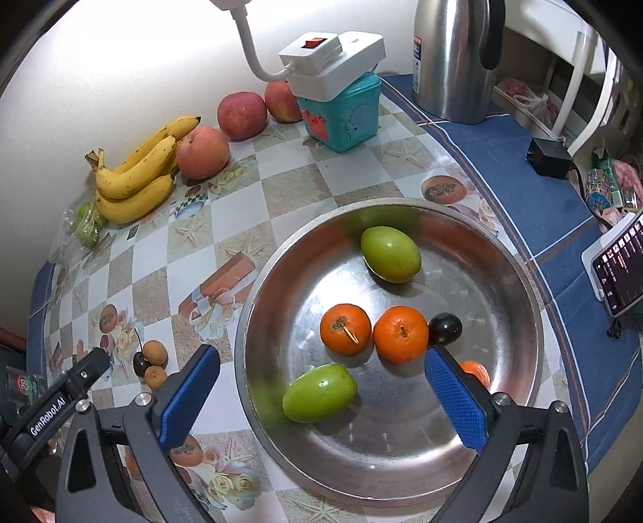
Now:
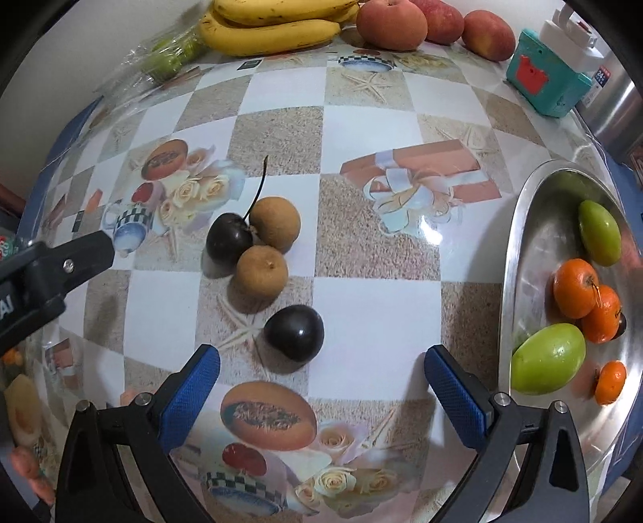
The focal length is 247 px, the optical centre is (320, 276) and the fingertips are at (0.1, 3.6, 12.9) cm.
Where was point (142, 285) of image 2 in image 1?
[118, 394]
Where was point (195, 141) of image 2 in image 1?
[118, 305]
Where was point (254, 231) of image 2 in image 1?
[146, 359]
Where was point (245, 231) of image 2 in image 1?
[144, 360]
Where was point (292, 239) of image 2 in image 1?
[162, 360]
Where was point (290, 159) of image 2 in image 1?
[158, 310]
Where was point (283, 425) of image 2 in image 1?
[189, 451]
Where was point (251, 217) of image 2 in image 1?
[143, 354]
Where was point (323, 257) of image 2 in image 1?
[180, 363]
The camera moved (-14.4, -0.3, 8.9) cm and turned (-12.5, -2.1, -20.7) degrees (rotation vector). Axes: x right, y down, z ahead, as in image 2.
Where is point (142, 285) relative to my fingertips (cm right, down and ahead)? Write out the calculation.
In image 1: (118, 394)
Lens distortion: too large to triangulate
Depth: about 13.5 cm
Right of the camera: about -12.0 cm
Down from the camera: about 0.6 cm
From the fingertips = (right, down, depth) - fingertips = (-12.0, 0.6, 13.5) - (0.1, 3.6, 12.9) = (-12.1, -3.0, 0.6) cm
Between the fingers? no
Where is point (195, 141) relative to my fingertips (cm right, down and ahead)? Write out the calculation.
In image 1: (118, 305)
Lens distortion: too large to triangulate
Depth: about 15.4 cm
Right of the camera: about -9.8 cm
Down from the camera: about -10.6 cm
From the fingertips = (right, down, depth) - fingertips = (-9.8, -10.6, 15.4) - (0.1, 3.6, 12.9) = (-9.9, -14.2, 2.5) cm
Between the fingers? no
